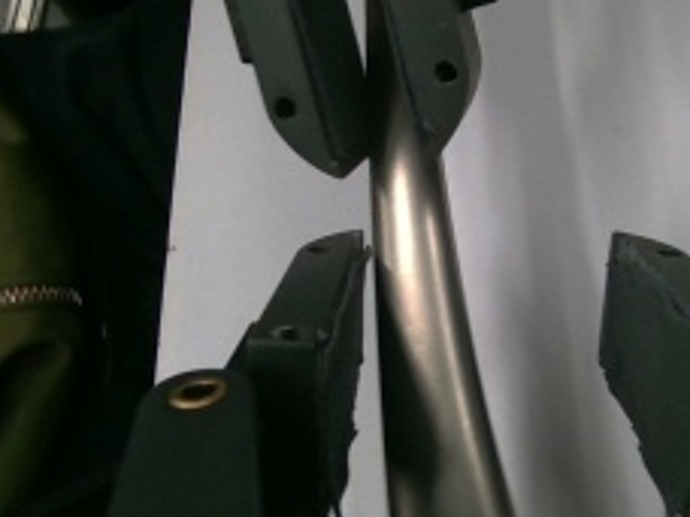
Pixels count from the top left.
Along the viewing direction, how far away is the handle at (x=422, y=370)?
A. 4.1 cm B. 7.8 cm
B.
Could you figure out which of pixel (x=43, y=80) and pixel (x=564, y=243) is farther away?
A. pixel (x=43, y=80) B. pixel (x=564, y=243)
A.
What's the distance to pixel (x=116, y=240) from the camera position?
A. 18.2 cm B. 27.7 cm
B.
Tell me how far into the scene pixel (x=591, y=506) sits, measured from the camera.
A. 12.1 cm B. 5.8 cm C. 25.3 cm
A.
Estimate the real-world distance between pixel (x=597, y=92) and the handle at (x=422, y=370).
A. 1.0 cm B. 4.8 cm C. 10.1 cm D. 2.2 cm
C.
